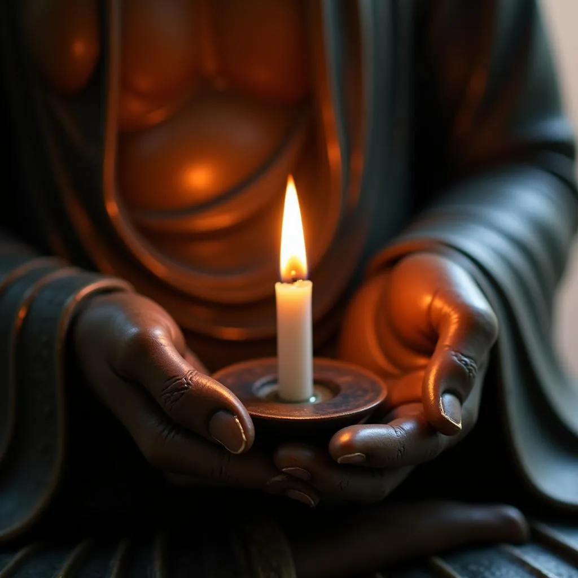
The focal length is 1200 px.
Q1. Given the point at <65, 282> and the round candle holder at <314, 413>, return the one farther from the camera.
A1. The point at <65, 282>.

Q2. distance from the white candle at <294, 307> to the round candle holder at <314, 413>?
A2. 5.0 cm.

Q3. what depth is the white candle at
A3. 49.7 cm.

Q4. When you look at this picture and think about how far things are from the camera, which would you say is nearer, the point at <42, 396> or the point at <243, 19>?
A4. The point at <42, 396>.

